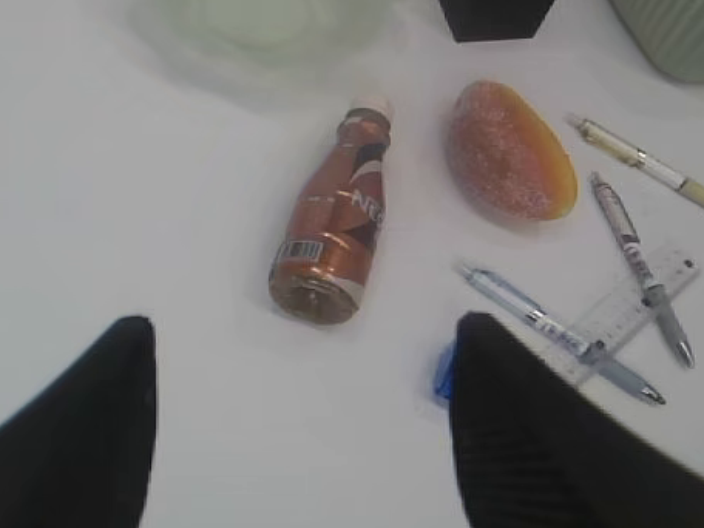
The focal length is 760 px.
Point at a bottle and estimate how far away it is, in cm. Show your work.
Position in the image: (323, 263)
Opposite edges: (299, 195), (382, 220)
Span in the image = √((382 - 299)² + (220 - 195)²) = 87 px
Actual span ≈ 5.3 cm
Depth = focal length · actual span / span in the image = 760 · 5.3 / 87 = 46.3 cm
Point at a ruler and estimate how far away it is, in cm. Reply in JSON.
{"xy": [621, 314], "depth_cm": 49.5}
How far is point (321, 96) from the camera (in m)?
0.57
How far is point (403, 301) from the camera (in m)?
0.49
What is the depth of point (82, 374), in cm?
9.7
